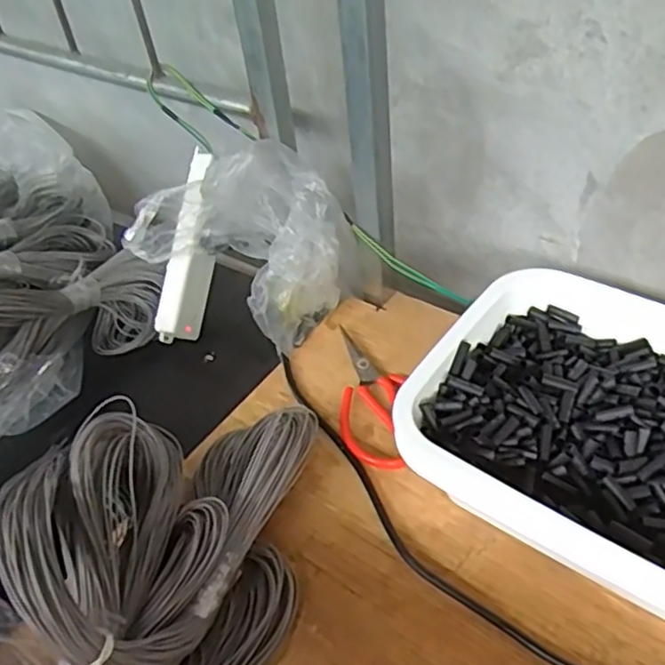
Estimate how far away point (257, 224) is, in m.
0.581
